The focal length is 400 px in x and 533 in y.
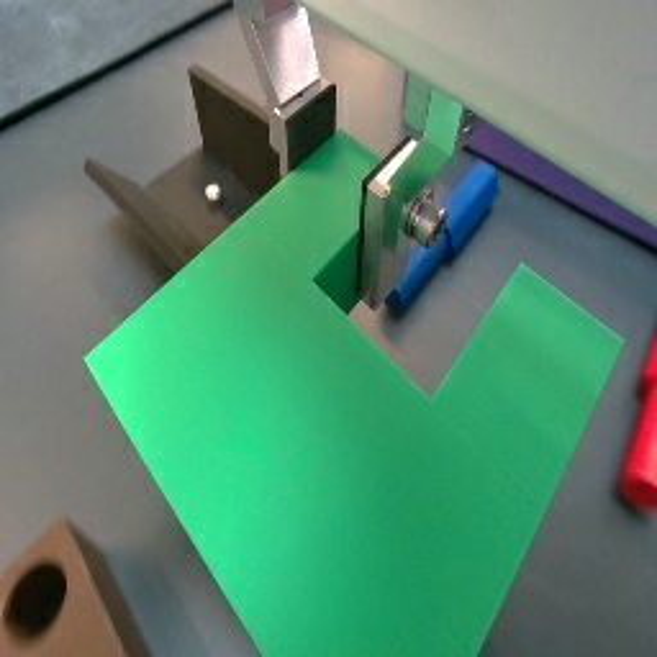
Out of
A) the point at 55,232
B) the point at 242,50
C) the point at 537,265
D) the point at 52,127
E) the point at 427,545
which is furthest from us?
the point at 242,50

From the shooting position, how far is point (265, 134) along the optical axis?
0.756ft

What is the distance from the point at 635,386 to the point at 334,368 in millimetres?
174

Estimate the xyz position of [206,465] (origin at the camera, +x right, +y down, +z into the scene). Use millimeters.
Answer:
(-28, 25, 98)

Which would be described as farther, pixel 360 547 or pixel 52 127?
pixel 52 127

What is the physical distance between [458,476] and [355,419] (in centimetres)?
2.6

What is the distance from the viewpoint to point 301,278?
12.2 centimetres

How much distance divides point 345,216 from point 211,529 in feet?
0.27

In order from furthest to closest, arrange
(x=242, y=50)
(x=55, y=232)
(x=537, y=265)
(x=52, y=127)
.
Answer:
1. (x=242, y=50)
2. (x=52, y=127)
3. (x=55, y=232)
4. (x=537, y=265)

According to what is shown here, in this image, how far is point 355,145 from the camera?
0.15 metres

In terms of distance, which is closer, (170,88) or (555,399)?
(555,399)

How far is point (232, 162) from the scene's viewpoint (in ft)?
0.88

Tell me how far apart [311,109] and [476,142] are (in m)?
0.18

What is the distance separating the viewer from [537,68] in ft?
0.20

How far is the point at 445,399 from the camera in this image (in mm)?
104

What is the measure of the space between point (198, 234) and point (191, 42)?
0.740 ft

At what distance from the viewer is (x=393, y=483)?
95mm

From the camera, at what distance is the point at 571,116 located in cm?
6.0

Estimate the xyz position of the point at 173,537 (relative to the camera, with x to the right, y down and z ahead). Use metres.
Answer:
(-0.062, 0.066, 0.166)

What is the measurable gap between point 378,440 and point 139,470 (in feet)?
0.42

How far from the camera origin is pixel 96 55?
0.35 meters

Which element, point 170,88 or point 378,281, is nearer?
point 378,281

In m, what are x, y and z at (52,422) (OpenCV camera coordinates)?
(-0.131, 0.035, 0.194)
